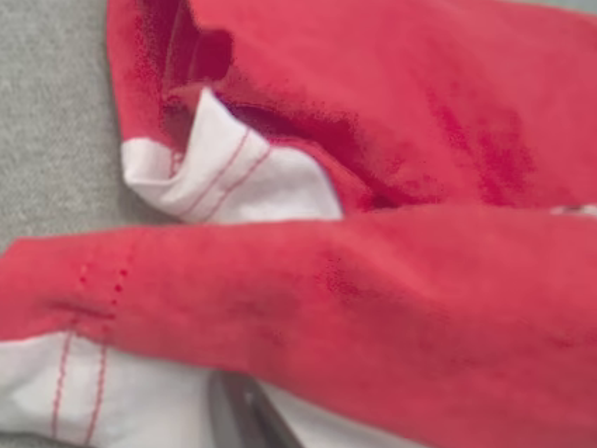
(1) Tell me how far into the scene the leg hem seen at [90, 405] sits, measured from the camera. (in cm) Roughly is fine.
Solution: 10 cm
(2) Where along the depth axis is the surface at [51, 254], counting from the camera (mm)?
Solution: 95 mm
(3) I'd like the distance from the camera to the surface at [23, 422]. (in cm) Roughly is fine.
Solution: 10 cm
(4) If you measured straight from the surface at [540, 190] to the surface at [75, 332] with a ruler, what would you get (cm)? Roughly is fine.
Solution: 11 cm
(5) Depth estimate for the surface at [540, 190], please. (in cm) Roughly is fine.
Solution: 17 cm
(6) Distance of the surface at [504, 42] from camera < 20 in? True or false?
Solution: True
